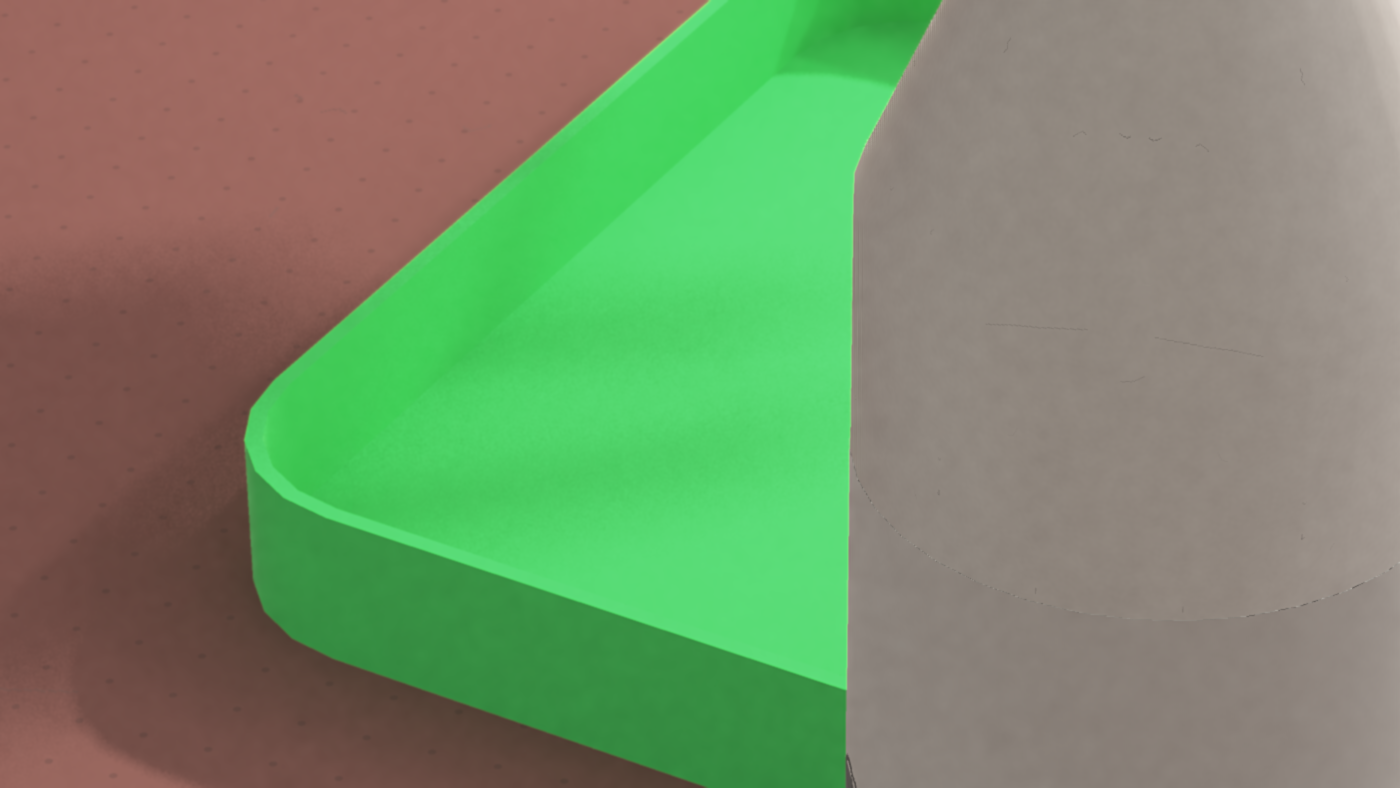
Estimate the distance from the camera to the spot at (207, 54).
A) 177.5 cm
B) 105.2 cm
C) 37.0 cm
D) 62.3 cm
B
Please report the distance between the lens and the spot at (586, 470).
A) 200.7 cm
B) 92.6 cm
B
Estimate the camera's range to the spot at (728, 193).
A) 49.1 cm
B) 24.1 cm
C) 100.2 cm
C
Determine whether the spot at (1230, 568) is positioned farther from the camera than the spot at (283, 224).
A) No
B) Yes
A
